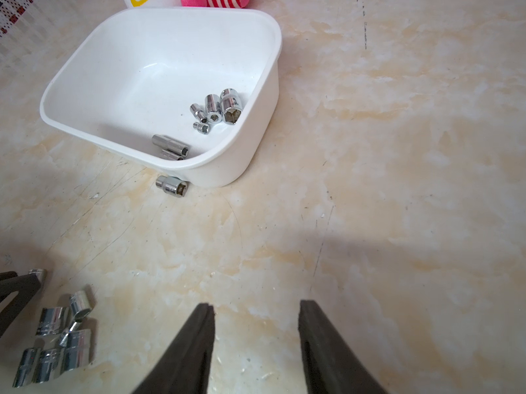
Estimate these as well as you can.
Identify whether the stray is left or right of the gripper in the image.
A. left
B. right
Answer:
A.
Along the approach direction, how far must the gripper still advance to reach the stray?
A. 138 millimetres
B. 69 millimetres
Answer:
A.
